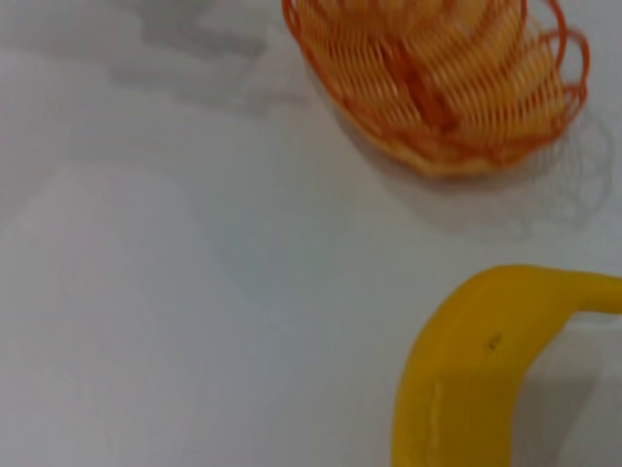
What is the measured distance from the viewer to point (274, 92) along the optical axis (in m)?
0.337

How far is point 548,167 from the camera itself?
296 millimetres

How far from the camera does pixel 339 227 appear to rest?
284 mm

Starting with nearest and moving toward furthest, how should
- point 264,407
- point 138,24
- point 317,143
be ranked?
point 264,407
point 317,143
point 138,24

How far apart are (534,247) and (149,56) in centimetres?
24.8

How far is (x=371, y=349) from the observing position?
0.249m

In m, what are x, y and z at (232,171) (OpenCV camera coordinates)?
(-0.044, -0.033, 0.307)

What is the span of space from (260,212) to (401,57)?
5.16 inches

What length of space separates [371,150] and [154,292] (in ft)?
0.431

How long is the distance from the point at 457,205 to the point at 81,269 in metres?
0.182

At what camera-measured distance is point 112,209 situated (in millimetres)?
298

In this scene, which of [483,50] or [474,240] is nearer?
[474,240]

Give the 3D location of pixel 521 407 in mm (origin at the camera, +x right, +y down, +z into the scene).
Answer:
(84, 71, 244)

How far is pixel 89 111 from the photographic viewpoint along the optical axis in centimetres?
33.8

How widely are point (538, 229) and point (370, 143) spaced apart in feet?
0.312

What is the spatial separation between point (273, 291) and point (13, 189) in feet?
0.502

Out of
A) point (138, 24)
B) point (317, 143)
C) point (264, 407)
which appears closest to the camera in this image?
point (264, 407)

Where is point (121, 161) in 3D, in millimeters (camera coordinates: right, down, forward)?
(-104, -39, 315)

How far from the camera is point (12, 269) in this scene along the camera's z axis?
0.926ft

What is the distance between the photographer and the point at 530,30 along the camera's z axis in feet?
1.077

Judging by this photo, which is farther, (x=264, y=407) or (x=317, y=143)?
(x=317, y=143)

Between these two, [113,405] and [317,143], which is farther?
[317,143]

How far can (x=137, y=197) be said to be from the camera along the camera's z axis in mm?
301
